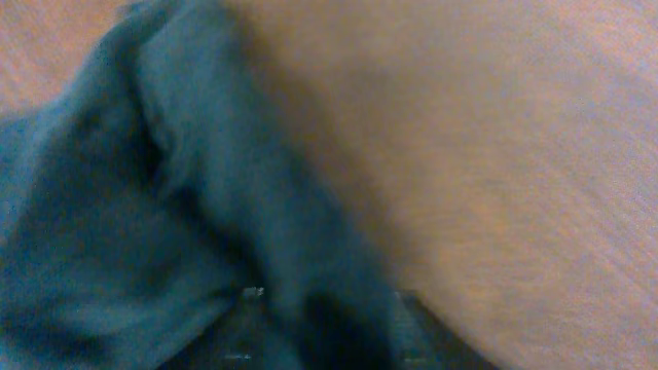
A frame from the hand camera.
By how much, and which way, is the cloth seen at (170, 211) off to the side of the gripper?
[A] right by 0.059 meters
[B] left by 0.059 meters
B
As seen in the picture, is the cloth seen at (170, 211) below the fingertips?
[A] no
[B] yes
A
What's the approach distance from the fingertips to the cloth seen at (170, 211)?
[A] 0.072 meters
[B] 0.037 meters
B
